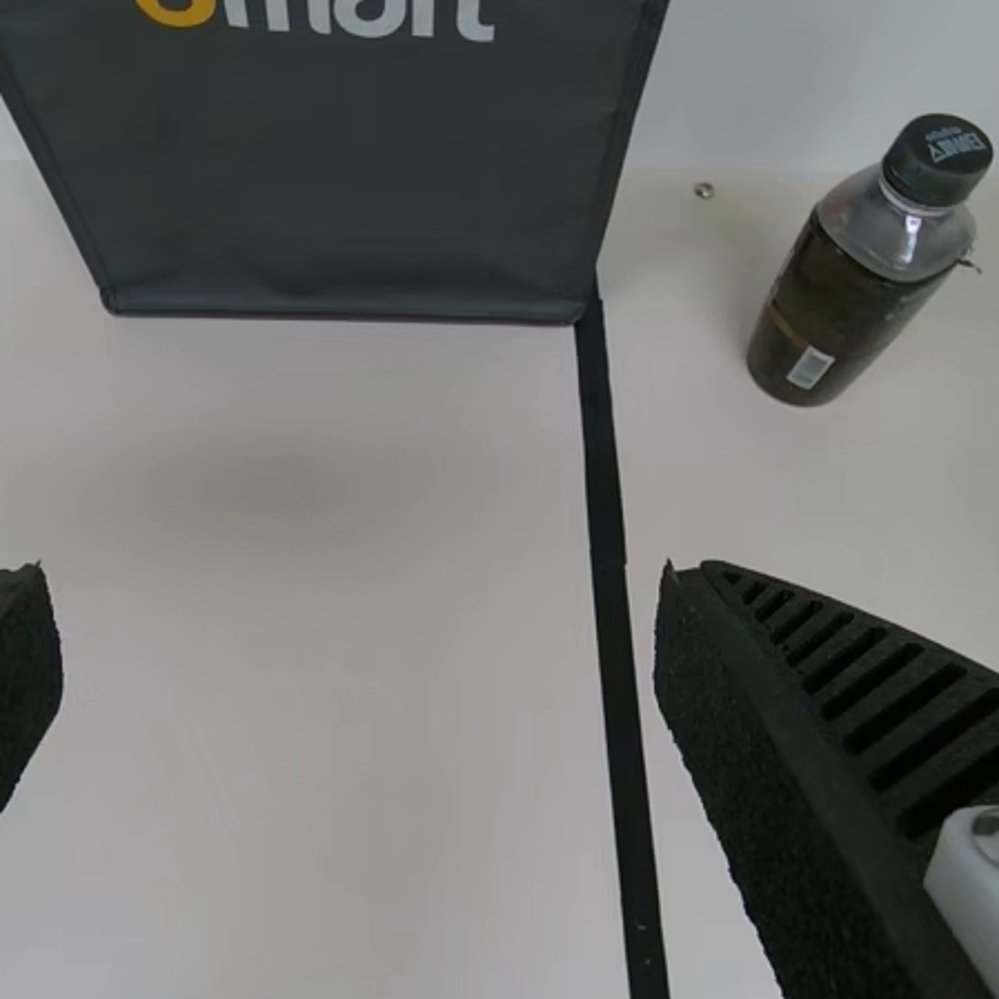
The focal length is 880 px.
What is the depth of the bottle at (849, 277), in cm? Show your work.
Real size: about 16.7 cm
Opposite edges: (752, 378), (986, 137)
Size in pixels = sqrt((986 - 752)^2 + (378 - 137)^2) = 336 px
Distance from the camera = focal length * real size / size in pixels = 880 * 16.7 / 336 = 43.7 cm
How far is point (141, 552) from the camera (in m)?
0.47
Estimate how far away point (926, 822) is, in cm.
7.1
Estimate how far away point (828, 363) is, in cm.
46.7
